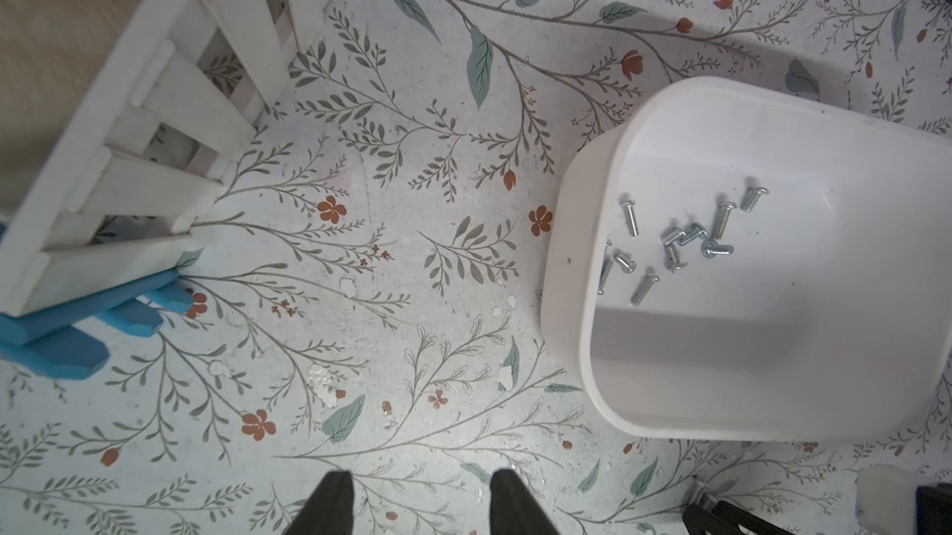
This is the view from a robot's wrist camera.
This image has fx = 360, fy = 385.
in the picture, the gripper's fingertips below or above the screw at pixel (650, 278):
below
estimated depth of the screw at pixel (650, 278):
23.7 centimetres
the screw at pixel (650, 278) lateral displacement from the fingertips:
14.6 centimetres right
